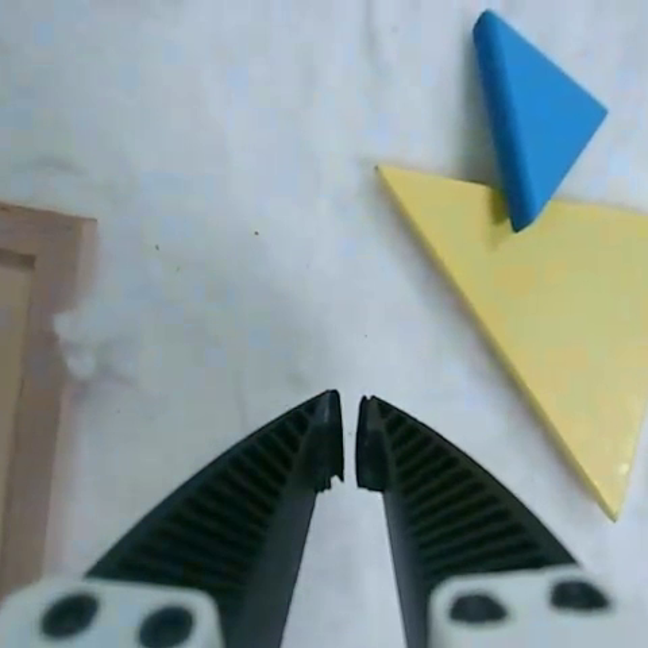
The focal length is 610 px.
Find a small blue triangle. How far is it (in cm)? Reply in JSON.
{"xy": [535, 115], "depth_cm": 13.0}
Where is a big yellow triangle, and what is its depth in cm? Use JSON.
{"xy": [559, 317], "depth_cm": 14.1}
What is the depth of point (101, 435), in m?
0.147
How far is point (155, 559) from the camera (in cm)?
8.5
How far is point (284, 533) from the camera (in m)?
0.097
